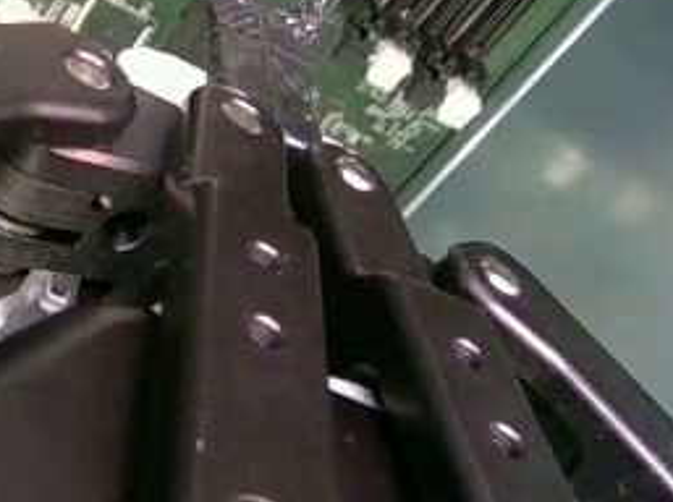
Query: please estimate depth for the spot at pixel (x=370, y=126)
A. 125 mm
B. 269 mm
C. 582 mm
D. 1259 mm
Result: B.
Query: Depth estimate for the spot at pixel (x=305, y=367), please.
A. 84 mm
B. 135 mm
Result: A.
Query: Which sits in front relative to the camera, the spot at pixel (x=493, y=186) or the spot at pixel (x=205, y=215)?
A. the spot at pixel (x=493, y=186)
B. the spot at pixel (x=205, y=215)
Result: B.
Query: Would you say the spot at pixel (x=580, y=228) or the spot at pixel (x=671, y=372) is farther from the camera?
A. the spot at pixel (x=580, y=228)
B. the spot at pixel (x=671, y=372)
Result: A.
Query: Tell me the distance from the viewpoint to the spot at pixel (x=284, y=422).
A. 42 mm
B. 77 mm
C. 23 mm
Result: B.
